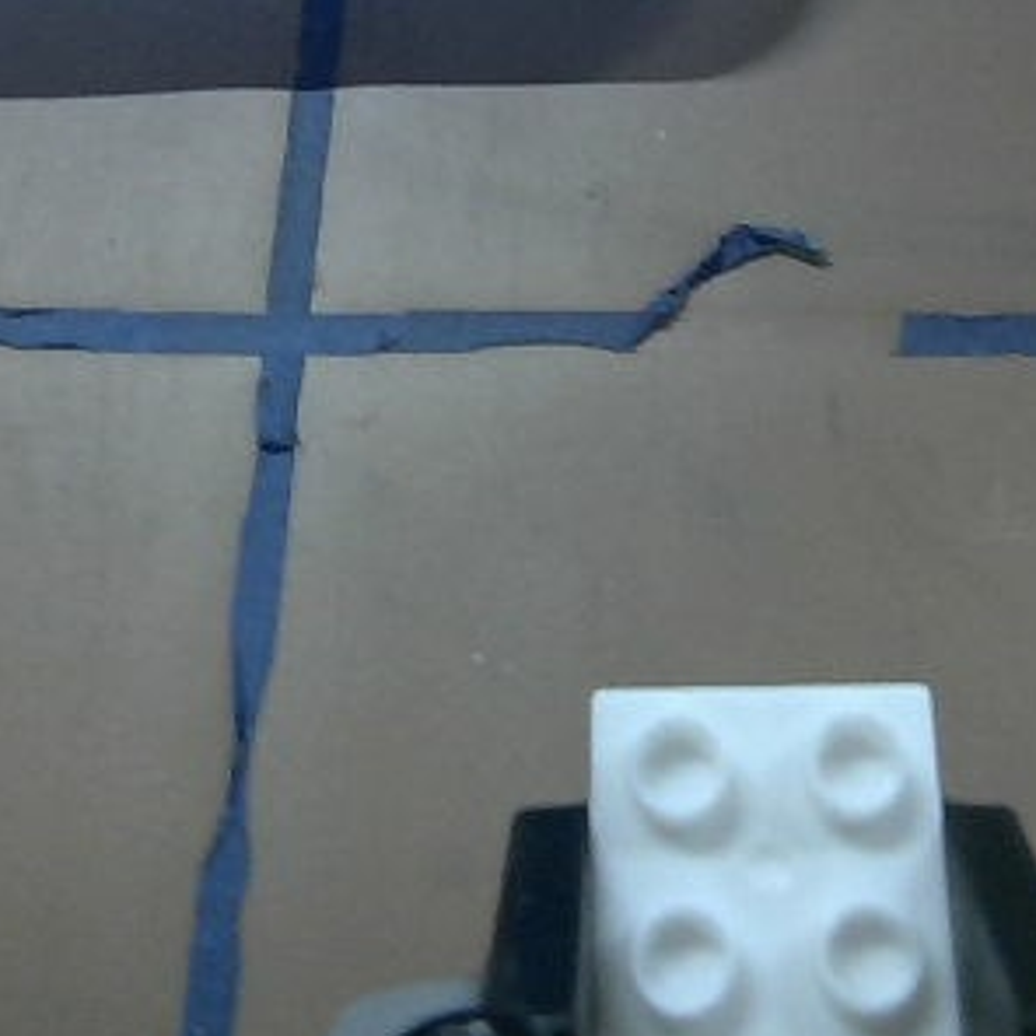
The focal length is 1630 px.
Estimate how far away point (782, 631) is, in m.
0.327
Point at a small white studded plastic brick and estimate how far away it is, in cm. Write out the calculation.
Pixel: (764, 820)
Opposite edges: (594, 879), (944, 872)
Apparent size = sqrt((944 - 594)^2 + (879 - 872)^2) = 350 px
Real size: about 3.1 cm
Distance from the camera = focal length * real size / apparent size = 1630 * 3.1 / 350 = 14.4 cm
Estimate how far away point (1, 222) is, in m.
0.371
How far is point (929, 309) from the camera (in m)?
0.355
